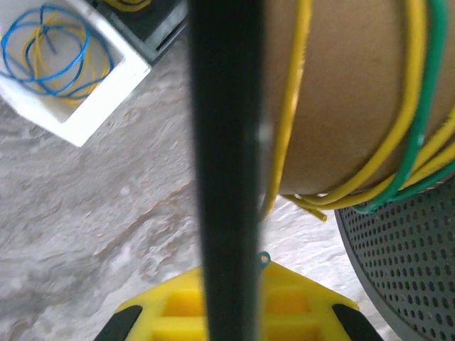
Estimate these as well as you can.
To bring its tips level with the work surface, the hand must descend 24 cm.
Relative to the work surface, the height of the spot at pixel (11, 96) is 8 cm.
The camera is 33 cm above the work surface.
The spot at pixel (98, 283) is 0 cm above the work surface.
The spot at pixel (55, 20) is 2 cm above the work surface.
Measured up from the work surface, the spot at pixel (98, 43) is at 2 cm.
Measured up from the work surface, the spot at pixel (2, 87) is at 8 cm.
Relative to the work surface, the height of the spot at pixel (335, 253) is 0 cm.
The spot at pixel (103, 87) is 4 cm above the work surface.
